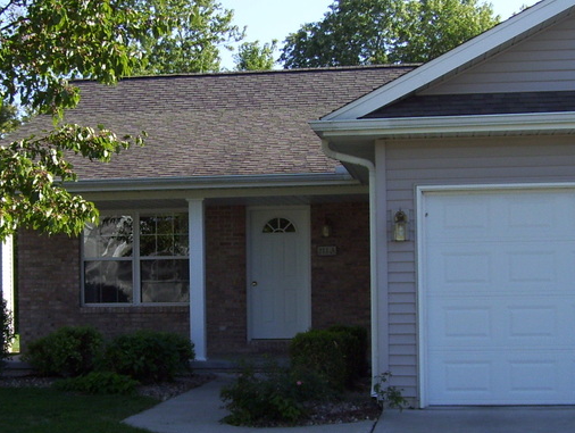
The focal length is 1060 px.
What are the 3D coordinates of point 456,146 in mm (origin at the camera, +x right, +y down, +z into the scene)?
(1649, -685, 10597)

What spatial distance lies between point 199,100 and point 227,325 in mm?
4110

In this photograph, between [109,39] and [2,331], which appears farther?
[2,331]

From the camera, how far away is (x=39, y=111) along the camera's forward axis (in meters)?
8.18

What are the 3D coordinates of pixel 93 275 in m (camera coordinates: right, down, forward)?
(-3.06, 0.93, 16.52)

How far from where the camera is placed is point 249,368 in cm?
1037

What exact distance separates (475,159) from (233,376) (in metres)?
5.36

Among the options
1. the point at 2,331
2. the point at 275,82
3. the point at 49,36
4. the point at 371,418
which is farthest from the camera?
the point at 275,82

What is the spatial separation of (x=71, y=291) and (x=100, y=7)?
8.83m

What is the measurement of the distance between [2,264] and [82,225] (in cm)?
769

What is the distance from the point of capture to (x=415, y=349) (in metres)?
10.5

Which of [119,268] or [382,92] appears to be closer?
[382,92]

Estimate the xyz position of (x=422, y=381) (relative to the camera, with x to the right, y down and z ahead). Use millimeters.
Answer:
(1322, 1625, 10455)

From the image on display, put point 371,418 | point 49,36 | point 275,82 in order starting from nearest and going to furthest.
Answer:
point 49,36 < point 371,418 < point 275,82

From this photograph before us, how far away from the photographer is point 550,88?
11.0m

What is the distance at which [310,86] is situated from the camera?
58.8 ft

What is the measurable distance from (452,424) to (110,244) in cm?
829

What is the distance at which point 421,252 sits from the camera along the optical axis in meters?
10.5

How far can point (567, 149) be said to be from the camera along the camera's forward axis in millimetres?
10549

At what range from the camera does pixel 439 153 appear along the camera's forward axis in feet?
34.9

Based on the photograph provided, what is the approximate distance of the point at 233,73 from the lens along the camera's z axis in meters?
18.9

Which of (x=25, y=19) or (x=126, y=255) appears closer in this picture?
(x=25, y=19)

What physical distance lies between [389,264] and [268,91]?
7992 mm
